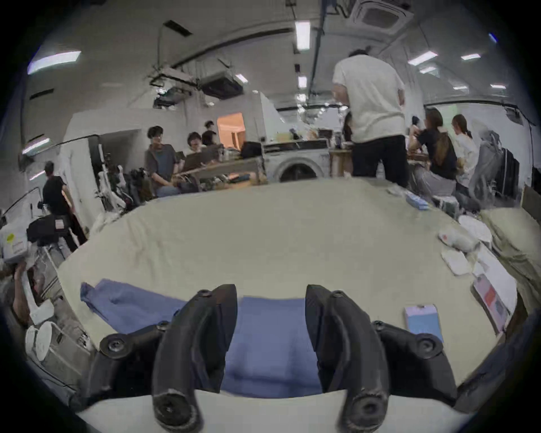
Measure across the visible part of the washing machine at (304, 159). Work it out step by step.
True size ≈ 59.1 cm
Opposite edges: (263, 163), (329, 157)
Size in pixels = √((329 - 263)² + (163 - 157)²) = 66 px
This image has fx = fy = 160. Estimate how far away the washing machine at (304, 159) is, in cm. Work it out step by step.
Depth = focal length · true size / size in pixels = 160 · 59.1 / 66 = 143.3 cm
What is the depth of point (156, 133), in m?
1.522
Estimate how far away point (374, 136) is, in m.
0.843
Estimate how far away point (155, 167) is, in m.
1.562
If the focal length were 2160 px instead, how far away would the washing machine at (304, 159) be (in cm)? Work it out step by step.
Depth = focal length · true size / size in pixels = 2160 · 59.1 / 66 = 1934.2 cm
